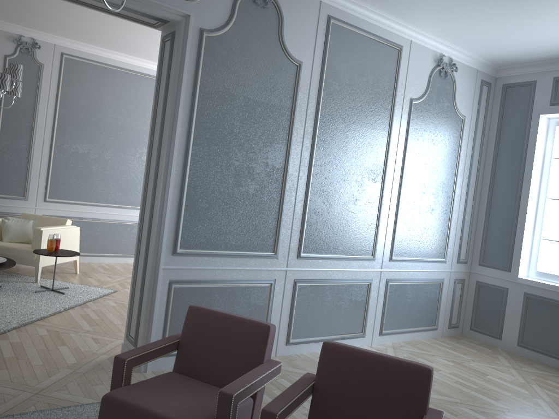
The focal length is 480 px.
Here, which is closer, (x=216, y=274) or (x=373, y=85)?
(x=216, y=274)

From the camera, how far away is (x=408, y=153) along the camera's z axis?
4269 mm

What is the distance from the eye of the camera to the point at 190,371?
224cm

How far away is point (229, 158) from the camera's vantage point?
10.6 feet

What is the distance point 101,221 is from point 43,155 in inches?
42.7

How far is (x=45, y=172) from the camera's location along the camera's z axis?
5919 mm

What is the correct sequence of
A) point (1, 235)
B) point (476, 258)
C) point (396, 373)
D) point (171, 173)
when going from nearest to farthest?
1. point (396, 373)
2. point (171, 173)
3. point (476, 258)
4. point (1, 235)

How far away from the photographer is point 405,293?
4.42 m

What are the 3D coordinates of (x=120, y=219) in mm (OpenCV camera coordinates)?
(-2137, 249, 6501)

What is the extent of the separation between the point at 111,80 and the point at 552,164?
17.1ft

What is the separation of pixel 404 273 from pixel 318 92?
6.06 feet

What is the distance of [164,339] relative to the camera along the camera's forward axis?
89.9 inches

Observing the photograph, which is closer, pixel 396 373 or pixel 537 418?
pixel 396 373

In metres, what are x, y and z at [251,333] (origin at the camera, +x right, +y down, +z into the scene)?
(-0.12, 0.59, 2.18)

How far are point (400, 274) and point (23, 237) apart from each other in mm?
3985

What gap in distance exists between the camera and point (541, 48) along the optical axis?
4191 millimetres

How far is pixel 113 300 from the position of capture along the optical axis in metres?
4.60

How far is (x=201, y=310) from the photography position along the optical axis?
230 centimetres

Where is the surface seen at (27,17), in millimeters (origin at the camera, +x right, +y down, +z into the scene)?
(-2716, -1973, 5207)

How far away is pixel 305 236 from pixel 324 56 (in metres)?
1.36

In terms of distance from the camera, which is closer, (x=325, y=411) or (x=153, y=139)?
(x=325, y=411)

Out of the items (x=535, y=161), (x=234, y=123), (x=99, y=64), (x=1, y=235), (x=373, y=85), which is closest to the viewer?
(x=234, y=123)

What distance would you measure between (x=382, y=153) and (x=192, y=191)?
176cm
